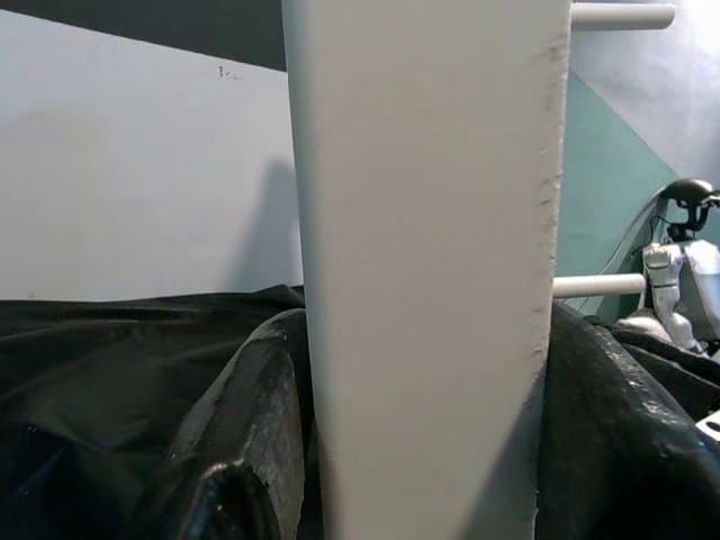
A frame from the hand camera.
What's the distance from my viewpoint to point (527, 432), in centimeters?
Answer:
I'd say 7.5 centimeters.
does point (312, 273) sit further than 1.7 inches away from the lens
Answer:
Yes.
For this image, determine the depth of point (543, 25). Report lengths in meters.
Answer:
The depth is 0.064 meters.
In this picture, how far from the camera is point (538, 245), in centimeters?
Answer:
About 6.8 centimeters.
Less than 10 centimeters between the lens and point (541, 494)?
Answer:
Yes.
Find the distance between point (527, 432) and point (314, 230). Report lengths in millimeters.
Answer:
About 48 millimeters.
